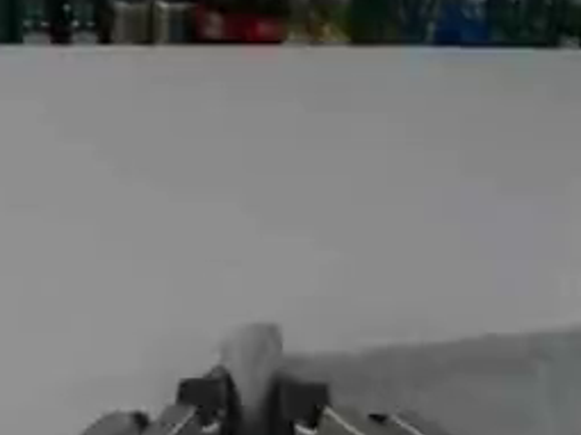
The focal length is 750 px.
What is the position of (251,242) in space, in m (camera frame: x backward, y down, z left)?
(-0.301, 0.010, 0.016)

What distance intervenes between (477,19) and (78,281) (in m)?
1.237

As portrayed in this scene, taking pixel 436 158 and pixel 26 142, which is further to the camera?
pixel 436 158

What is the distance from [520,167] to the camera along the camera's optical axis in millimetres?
390

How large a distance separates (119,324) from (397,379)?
0.094 m

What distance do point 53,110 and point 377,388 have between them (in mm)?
210

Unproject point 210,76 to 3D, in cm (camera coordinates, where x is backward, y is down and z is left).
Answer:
(-41.5, -7.8, 4.5)

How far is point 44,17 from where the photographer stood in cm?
111.1

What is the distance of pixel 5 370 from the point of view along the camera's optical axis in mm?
225

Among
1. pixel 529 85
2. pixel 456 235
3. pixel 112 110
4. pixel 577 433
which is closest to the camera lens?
pixel 577 433

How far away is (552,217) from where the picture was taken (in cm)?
35.4

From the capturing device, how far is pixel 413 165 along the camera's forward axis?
372 millimetres

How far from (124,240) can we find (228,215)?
0.154 feet

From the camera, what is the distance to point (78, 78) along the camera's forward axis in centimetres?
38.7

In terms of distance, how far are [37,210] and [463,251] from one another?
0.175 meters

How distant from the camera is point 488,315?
29.0 cm

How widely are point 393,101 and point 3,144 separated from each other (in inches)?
8.42

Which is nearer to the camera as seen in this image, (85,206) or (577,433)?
(577,433)

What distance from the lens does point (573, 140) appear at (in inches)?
16.69

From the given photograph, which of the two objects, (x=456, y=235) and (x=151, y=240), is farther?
(x=456, y=235)

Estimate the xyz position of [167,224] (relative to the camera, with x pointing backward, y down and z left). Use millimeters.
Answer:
(-301, 3, 50)

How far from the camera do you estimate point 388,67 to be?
1.534 ft

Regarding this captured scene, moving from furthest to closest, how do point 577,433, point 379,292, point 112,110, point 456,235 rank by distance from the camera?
point 112,110
point 456,235
point 379,292
point 577,433
